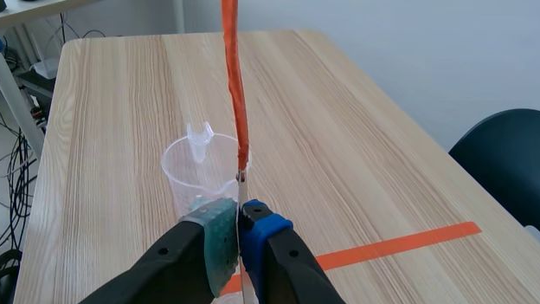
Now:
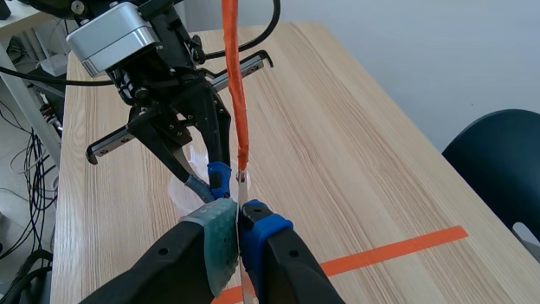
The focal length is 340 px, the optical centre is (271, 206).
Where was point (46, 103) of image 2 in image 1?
[36, 106]
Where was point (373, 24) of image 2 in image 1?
[371, 38]
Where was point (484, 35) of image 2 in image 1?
[481, 50]
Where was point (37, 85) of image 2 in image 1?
[29, 87]
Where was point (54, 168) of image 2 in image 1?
hidden
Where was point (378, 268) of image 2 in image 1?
[388, 261]
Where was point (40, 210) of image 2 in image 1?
[20, 216]
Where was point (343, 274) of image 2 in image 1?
[350, 266]
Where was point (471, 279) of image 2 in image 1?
[488, 275]
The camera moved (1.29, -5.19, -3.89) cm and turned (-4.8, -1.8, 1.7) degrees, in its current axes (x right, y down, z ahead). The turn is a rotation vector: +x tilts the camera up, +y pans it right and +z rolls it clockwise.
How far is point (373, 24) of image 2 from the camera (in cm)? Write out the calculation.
Same point in image 1: (371, 38)
Lens distortion: small
Corrected for the turn = (371, 38) rotated by (4.8, 1.8, -1.7) degrees = (382, -4)
Parallax in y = -4 - 24 = -28 px
Pixels from centre = -4 - 206 = -210 px
Depth = (focal length · move down - pixels from centre · move ahead) / parallax = (340 · (-5.19) - (-210) · (-3.89)) / (-28) = (-1764.6 - 816.9) / (-28) = -2581.5 / (-28) = 92.2 cm
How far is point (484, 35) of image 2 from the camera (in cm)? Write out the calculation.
Same point in image 1: (481, 50)
Lens distortion: small
Corrected for the turn = (481, 50) rotated by (4.8, 1.8, -1.7) degrees = (501, 3)
Parallax in y = 3 - 35 = -32 px
Pixels from centre = 3 - 206 = -203 px
Depth = (focal length · move down - pixels from centre · move ahead) / parallax = (340 · (-5.19) - (-203) · (-3.89)) / (-32) = (-1764.6 - 789.67) / (-32) = -2554.27 / (-32) = 79.8 cm
